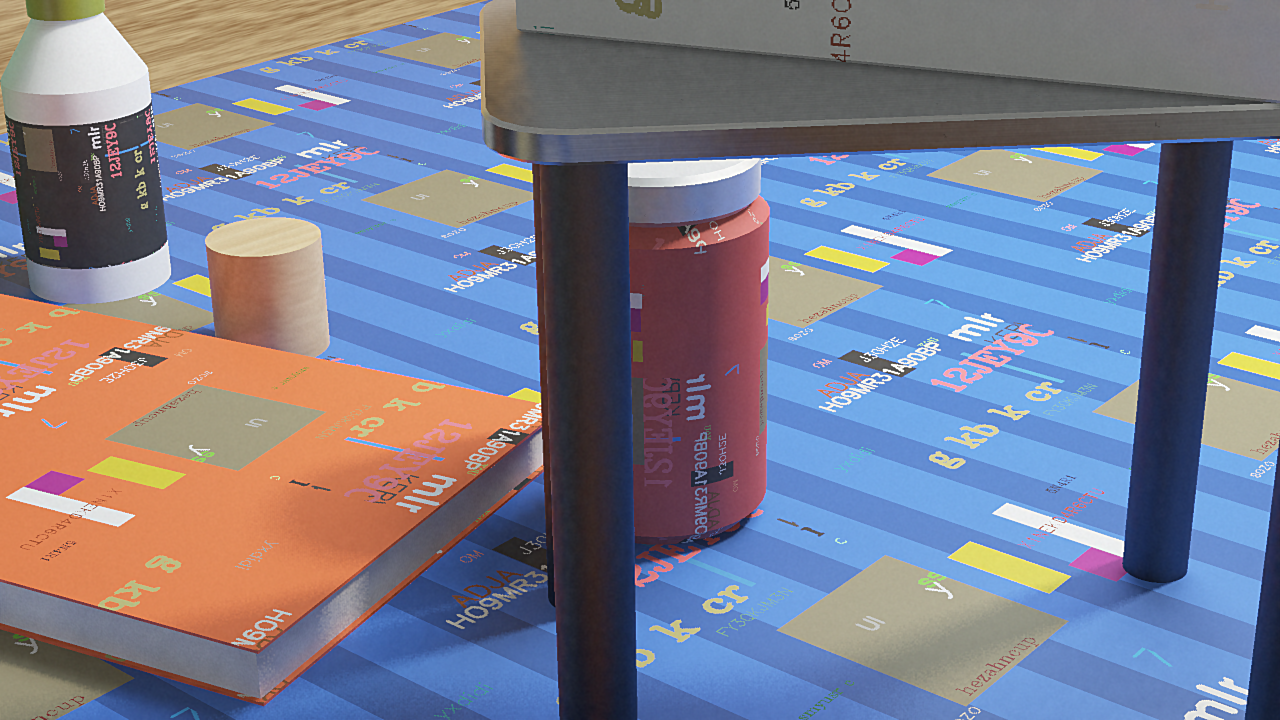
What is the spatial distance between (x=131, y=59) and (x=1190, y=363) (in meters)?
0.444

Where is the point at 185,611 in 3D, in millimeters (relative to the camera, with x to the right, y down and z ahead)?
(-126, 70, 559)

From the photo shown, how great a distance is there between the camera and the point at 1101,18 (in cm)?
43.9

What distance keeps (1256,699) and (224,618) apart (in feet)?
0.897

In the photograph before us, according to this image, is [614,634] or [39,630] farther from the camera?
[39,630]

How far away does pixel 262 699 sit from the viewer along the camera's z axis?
54.8cm

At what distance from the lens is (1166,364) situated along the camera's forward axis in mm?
574

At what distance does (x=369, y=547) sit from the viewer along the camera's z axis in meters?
0.592

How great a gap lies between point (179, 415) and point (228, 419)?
0.018 meters

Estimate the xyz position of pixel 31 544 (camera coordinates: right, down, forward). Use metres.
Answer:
(-0.180, 0.054, 0.596)

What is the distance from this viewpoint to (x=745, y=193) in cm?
59.2

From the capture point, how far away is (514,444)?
653 mm

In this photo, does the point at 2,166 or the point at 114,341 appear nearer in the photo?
the point at 114,341

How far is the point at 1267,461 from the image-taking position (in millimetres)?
673

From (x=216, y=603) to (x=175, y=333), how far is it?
20.3cm

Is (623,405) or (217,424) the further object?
(217,424)

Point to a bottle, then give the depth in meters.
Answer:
(84, 157), 0.795 meters

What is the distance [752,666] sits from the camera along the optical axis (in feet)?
1.844
